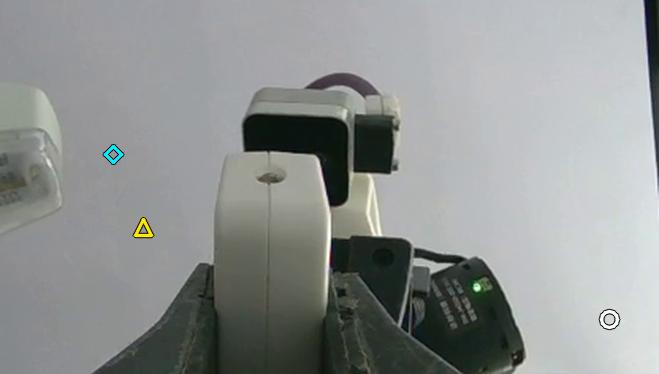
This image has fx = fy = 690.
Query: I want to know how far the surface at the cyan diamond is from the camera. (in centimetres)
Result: Roughly 77.1cm
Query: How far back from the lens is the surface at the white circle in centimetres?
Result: Roughly 95.9cm
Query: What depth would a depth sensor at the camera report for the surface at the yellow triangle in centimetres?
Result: Roughly 78.7cm
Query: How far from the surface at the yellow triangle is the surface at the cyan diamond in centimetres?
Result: Roughly 9.1cm
